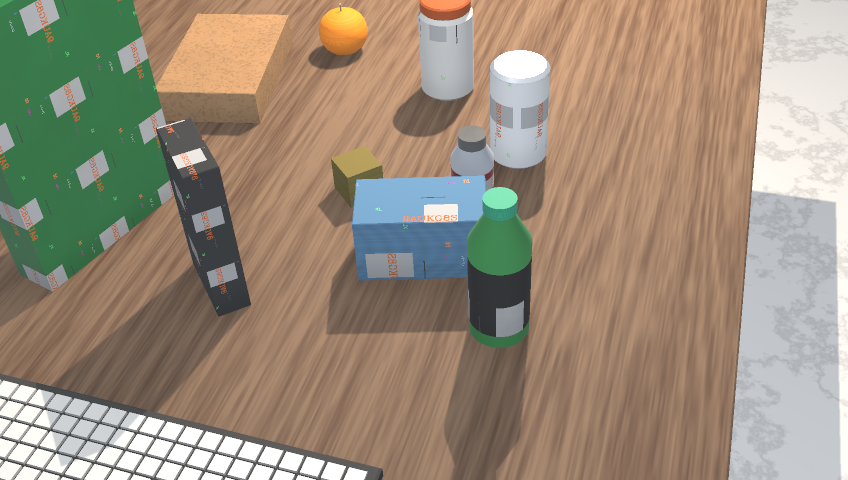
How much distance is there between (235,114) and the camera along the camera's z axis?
1.216 m

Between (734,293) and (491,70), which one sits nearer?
(734,293)

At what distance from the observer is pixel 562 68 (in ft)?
4.217

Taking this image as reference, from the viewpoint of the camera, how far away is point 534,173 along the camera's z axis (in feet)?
3.680

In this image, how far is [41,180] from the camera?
3.111 ft

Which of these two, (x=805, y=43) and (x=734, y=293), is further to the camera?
(x=805, y=43)

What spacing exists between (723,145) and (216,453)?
0.679 metres

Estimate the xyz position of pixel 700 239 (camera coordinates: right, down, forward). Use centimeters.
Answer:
(29.0, -0.1, 102.5)

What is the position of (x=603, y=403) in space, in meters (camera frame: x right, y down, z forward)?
(0.160, 0.146, 0.870)

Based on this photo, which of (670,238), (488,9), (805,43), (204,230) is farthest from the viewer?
(805,43)

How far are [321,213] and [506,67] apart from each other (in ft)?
0.850

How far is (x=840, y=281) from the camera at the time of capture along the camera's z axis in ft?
5.947

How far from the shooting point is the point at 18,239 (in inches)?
38.51

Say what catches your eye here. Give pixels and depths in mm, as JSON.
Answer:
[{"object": "jar", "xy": [446, 48], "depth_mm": 1184}, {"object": "box", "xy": [415, 226], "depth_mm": 952}]

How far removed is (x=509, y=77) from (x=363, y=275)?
10.49 inches

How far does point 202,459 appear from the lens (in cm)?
82.4

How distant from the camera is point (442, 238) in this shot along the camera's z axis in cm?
96.2

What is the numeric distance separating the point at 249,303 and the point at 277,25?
1.597 ft
